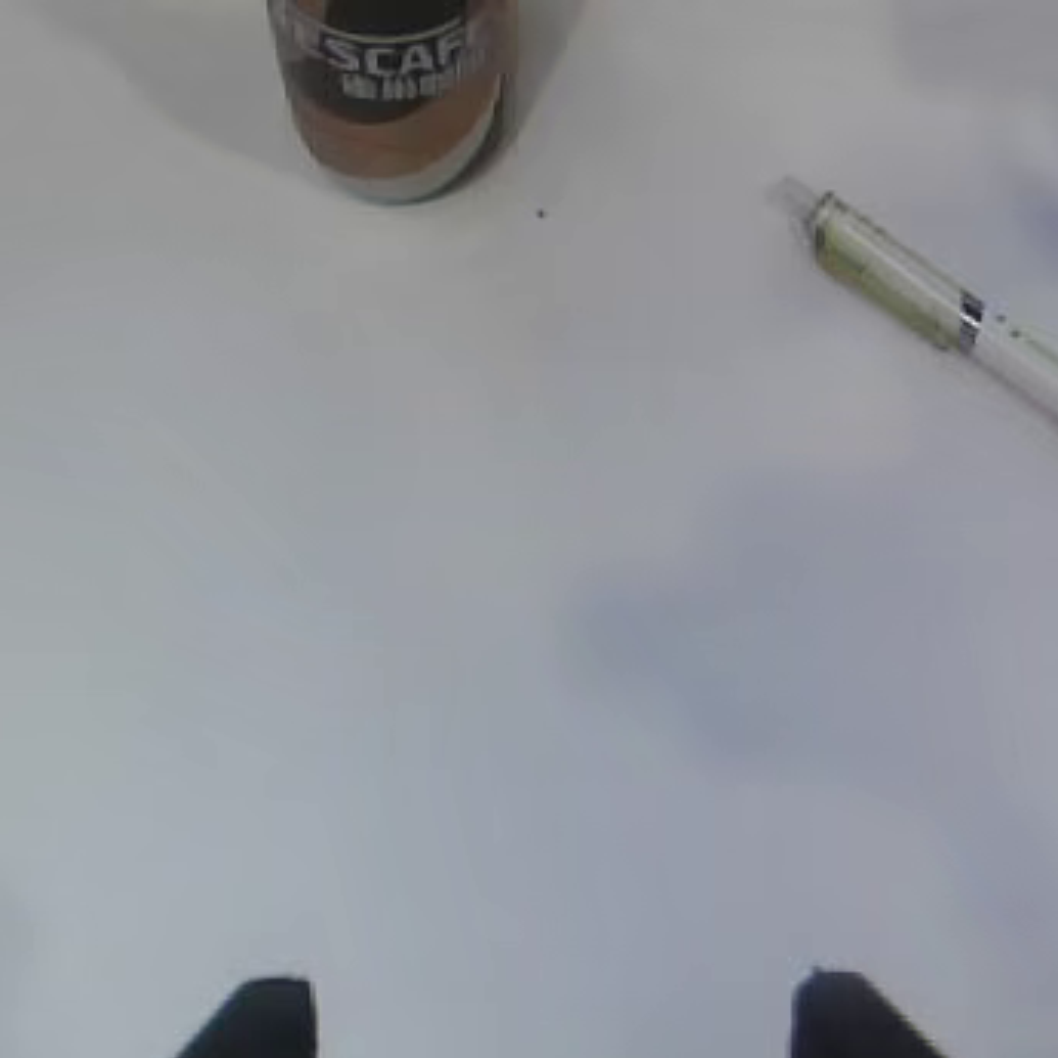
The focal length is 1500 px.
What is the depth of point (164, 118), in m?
0.394
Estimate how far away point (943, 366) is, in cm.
37.8
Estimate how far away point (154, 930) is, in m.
0.345
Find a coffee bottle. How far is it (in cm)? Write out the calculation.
Pixel: (397, 78)
Edges: (286, 102), (507, 102)
Span in pixels = 507 - 286 = 221 px
Actual span: about 5.3 cm
Distance from the camera = focal length * actual span / span in pixels = 1500 * 5.3 / 221 = 36.0 cm
